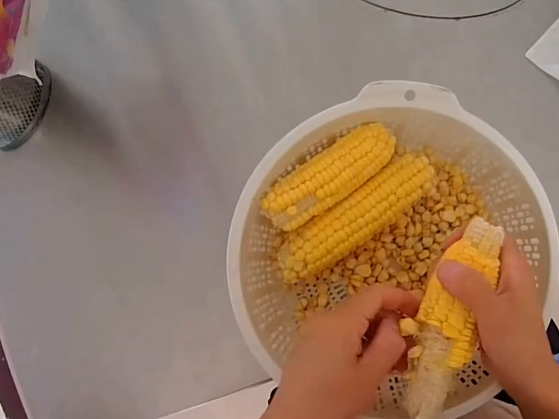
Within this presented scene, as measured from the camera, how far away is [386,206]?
327 mm

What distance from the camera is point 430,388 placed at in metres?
0.250

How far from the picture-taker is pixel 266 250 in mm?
366

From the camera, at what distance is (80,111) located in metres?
0.489

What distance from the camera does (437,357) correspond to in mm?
251

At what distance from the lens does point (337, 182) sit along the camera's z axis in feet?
1.035

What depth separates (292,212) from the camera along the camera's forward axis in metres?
0.317

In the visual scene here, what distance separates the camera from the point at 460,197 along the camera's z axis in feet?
1.173

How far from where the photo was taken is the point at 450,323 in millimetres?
244
